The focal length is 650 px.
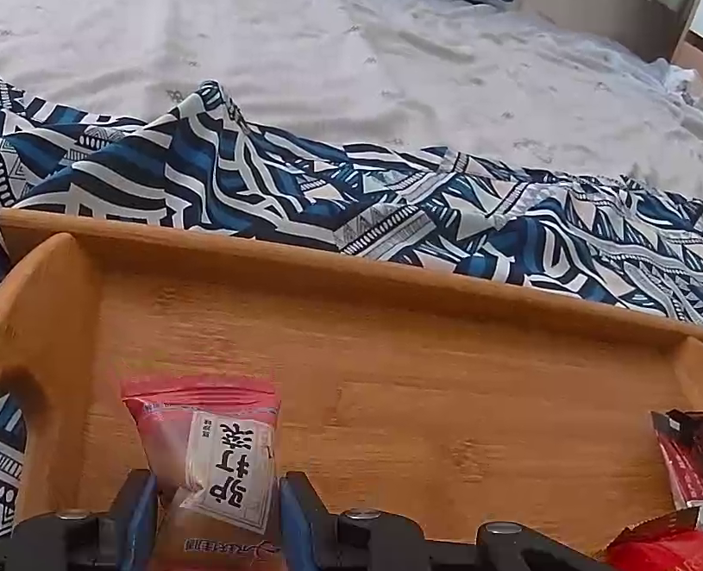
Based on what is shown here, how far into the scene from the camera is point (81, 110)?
346 mm

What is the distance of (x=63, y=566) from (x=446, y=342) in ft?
0.70

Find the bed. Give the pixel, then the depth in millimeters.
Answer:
(97, 3), 529 millimeters

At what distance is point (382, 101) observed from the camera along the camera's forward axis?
49.2cm

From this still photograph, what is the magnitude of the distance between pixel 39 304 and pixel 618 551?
0.20 metres

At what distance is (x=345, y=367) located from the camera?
240 mm

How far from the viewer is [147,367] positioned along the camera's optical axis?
207mm

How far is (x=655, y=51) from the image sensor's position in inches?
60.74

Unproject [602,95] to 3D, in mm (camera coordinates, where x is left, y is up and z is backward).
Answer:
(-366, 269, -844)

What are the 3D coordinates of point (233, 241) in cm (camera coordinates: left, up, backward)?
(4.6, 1.7, -24.8)

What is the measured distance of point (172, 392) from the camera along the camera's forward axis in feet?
0.51

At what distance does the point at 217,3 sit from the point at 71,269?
0.50m

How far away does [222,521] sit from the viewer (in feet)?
0.45

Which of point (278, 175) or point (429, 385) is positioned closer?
point (429, 385)

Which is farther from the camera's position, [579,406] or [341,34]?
[341,34]

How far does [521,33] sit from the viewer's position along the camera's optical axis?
1.01 meters

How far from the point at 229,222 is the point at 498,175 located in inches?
9.01

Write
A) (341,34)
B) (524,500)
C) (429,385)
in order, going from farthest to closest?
(341,34)
(429,385)
(524,500)
